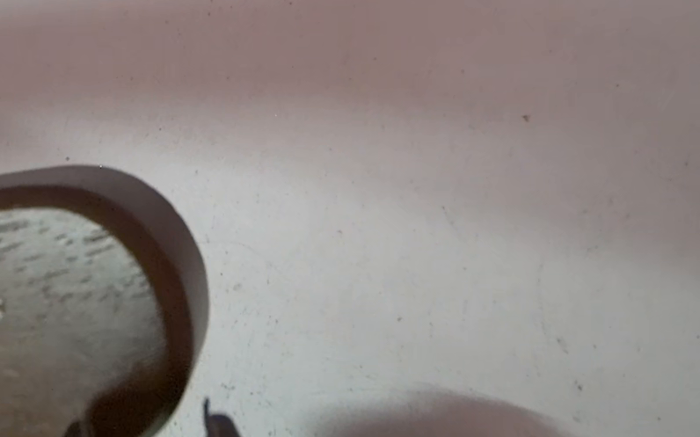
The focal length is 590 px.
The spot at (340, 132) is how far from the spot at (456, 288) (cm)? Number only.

6.8

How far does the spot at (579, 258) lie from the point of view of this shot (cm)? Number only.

24.5

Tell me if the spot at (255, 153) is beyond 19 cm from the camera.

Yep

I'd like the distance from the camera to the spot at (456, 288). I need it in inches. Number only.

9.6

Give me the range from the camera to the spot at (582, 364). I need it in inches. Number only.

9.5

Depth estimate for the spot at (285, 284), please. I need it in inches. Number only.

9.6

